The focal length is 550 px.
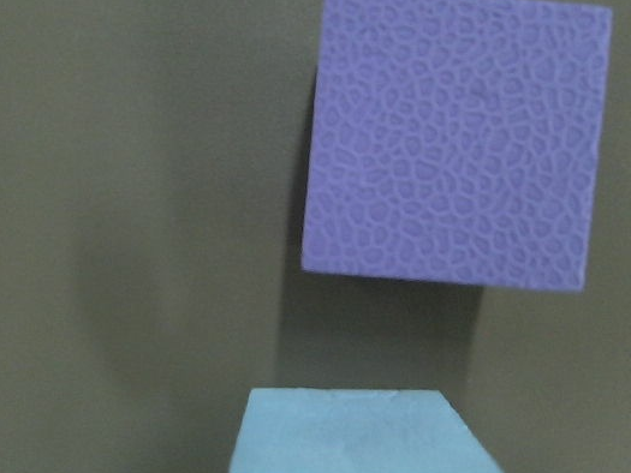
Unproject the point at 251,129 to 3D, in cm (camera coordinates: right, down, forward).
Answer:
(-2.0, -3.4, 17.5)

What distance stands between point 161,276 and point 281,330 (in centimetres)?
4.3

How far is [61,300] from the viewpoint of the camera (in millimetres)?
178

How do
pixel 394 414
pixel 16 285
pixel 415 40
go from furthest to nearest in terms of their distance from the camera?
pixel 16 285 > pixel 394 414 > pixel 415 40

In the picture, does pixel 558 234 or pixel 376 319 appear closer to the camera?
pixel 558 234

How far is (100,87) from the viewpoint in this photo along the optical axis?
172 millimetres

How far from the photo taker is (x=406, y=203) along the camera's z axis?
0.117 meters

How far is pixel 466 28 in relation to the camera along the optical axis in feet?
0.375

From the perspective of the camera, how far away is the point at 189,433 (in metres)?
0.183

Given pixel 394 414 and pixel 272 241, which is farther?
pixel 272 241

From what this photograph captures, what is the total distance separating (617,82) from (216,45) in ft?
0.418

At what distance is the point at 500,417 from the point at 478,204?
9.9 cm

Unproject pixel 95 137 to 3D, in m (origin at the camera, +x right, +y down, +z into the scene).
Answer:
(-0.070, -0.031, 0.174)

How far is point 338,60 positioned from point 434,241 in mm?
43

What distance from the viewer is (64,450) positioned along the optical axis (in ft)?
0.599

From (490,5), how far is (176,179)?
0.346 ft

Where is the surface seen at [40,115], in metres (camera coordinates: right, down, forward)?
(-0.087, -0.038, 0.173)

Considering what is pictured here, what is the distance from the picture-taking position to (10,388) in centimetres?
18.0

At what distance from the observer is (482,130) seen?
0.116 m

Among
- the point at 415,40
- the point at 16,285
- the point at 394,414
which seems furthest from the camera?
the point at 16,285

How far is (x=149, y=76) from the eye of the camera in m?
0.172

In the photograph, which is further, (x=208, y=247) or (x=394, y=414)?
(x=208, y=247)
